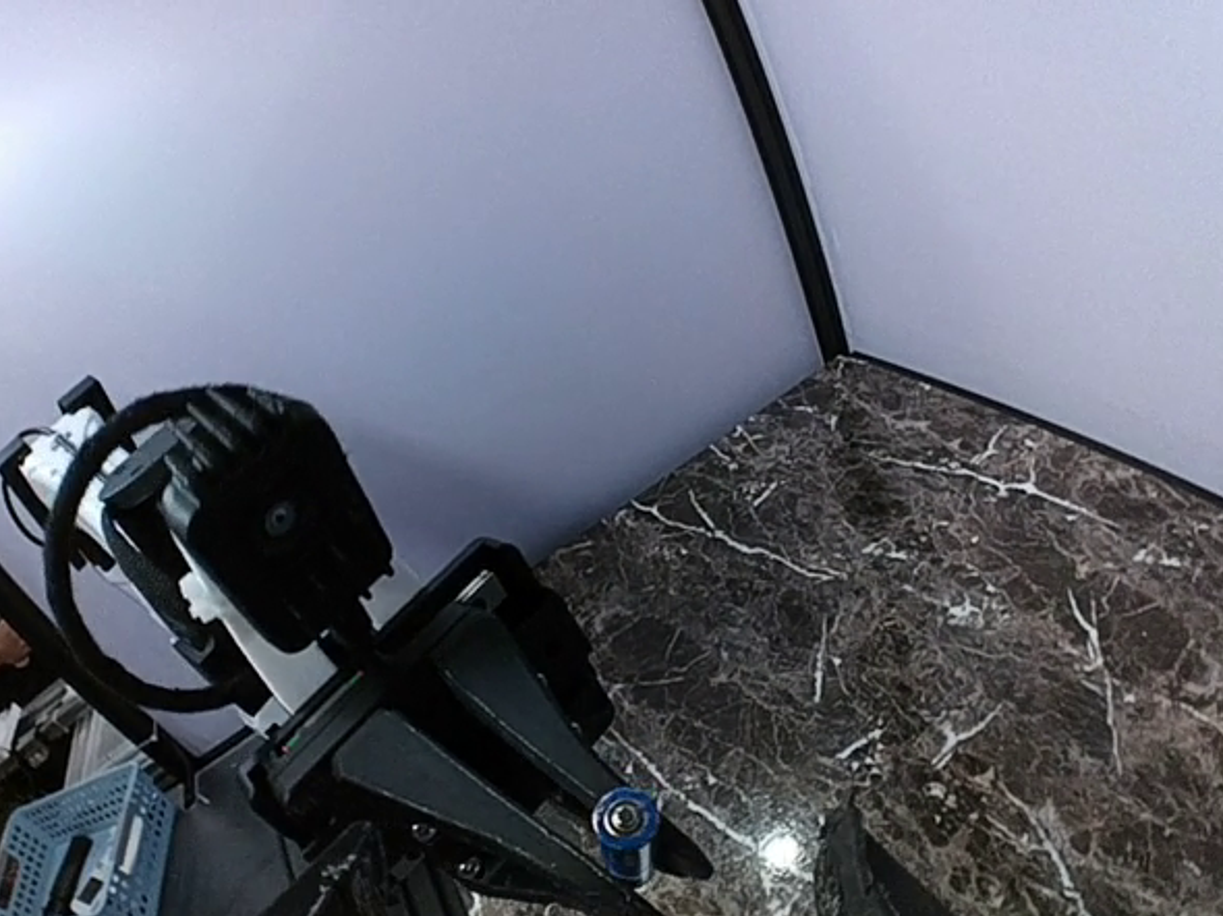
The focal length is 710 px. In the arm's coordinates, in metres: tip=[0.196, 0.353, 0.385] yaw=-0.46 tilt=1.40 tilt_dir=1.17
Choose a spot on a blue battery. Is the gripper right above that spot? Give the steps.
Blue battery: at (624, 819)
Where the gripper would land: below the image
Error right in the image ≈ 0.001 m
Error up in the image ≈ 0.012 m
Image right, in the arm's axes = (cos(yaw), sin(yaw)) = (cos(-0.46), sin(-0.46)) = (0.896, -0.444)
Image up, in the arm's axes = (-sin(yaw), cos(yaw)) = (0.444, 0.896)
Move = error right × image right + error up × image up = 0.001 × (0.896, -0.444) + 0.012 × (0.444, 0.896) = (0.006, 0.010) m
Goal = tip + move = (0.196, 0.353) + (0.006, 0.010) = (0.202, 0.363) m
Length of the move = √(0.006² + 0.010²) = 0.012 m
Lined up (within 0.02 m)? 0.012 < 0.02, so yes
